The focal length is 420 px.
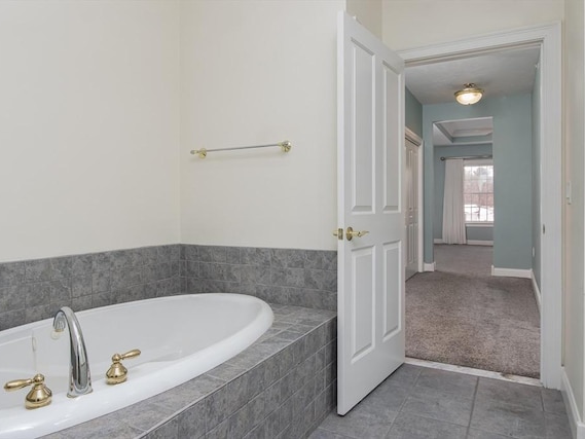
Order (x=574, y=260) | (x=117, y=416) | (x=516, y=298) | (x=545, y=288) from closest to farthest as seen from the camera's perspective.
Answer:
(x=117, y=416) < (x=574, y=260) < (x=545, y=288) < (x=516, y=298)

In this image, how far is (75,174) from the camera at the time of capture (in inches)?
84.5

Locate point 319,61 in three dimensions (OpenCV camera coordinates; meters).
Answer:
(0.15, -0.88, 2.34)

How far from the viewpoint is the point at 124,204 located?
7.98 feet

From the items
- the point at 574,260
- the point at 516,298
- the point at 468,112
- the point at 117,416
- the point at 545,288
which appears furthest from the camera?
the point at 468,112

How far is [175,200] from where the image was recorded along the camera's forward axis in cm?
283

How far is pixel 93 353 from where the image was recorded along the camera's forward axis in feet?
6.49

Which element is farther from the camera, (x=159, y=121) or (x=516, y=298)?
(x=516, y=298)

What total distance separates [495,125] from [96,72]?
5658mm

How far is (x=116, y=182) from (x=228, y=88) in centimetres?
88

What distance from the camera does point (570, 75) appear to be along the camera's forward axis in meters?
2.20

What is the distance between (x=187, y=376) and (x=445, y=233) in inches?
410

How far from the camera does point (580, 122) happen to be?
72.4 inches

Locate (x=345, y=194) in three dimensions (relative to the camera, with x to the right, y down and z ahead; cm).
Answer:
(26, -12, 204)

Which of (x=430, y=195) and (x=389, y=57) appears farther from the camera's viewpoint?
(x=430, y=195)

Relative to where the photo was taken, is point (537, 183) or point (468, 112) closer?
point (537, 183)

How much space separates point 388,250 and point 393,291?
0.93 ft

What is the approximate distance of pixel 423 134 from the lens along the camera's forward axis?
658 centimetres

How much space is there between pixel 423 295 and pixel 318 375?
326 centimetres

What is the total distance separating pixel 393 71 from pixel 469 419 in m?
2.02

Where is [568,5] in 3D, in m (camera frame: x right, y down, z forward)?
(1.51, -1.17, 2.26)

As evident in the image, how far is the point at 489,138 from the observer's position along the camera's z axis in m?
9.54

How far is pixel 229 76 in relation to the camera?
8.66ft
